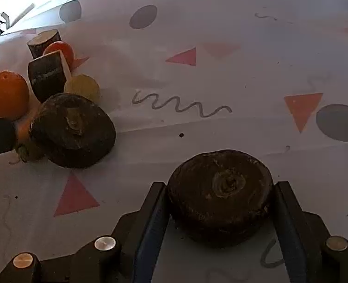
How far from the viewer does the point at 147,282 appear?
0.080 meters

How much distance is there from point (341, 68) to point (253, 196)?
0.124 m

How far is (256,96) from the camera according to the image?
165mm

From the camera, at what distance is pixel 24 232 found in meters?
0.135

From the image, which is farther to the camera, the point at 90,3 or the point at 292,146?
the point at 90,3

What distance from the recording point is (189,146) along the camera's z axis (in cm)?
15.1

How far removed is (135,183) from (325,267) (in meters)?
0.099

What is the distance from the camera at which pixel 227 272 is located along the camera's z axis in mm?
106

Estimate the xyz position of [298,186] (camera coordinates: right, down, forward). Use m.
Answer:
(0.056, 0.022, 0.121)

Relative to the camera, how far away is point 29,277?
0.066m

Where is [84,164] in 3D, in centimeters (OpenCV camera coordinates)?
(-4.9, 1.3, 15.1)

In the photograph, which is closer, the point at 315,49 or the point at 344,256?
the point at 344,256

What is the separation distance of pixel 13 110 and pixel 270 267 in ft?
0.644

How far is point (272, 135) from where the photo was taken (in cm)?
14.3

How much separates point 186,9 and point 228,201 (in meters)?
0.207

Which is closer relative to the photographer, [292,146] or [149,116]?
[292,146]

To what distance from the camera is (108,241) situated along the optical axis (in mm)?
82
